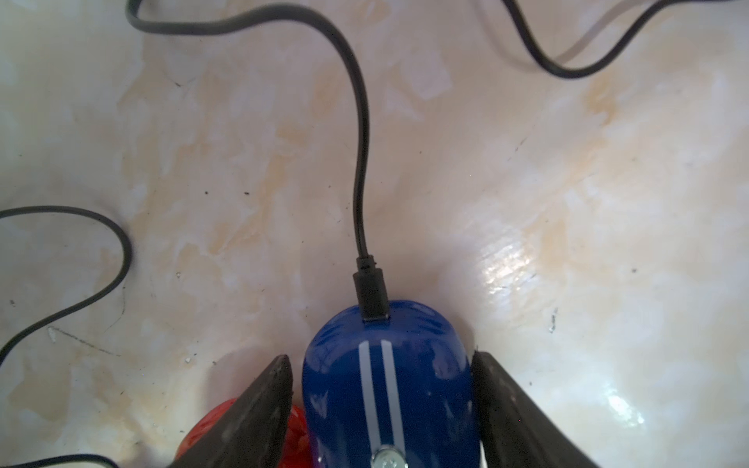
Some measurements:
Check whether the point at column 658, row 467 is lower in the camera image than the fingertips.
yes
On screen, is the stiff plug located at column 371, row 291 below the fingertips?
no
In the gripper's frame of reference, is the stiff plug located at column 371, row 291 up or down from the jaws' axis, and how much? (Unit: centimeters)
3 up
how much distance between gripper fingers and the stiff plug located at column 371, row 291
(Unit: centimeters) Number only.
3
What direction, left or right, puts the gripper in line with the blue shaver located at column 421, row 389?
right
